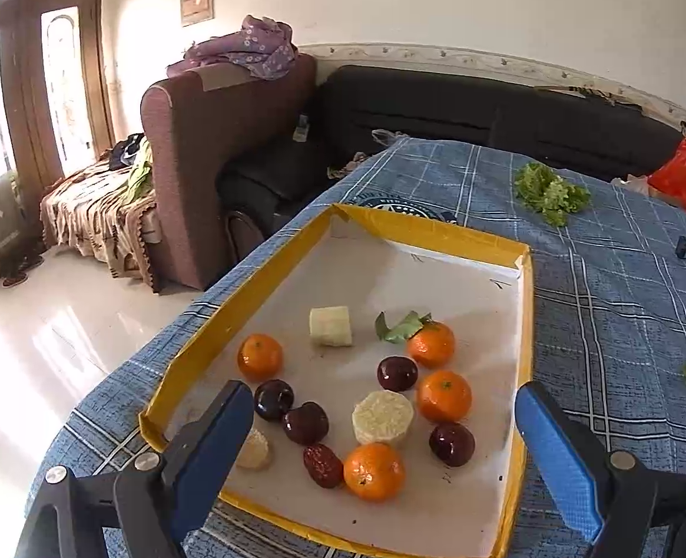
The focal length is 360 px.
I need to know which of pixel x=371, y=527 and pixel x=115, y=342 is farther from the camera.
pixel x=115, y=342
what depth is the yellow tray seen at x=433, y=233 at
about 38.9 centimetres
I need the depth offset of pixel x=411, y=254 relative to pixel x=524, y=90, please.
about -88.6 centimetres
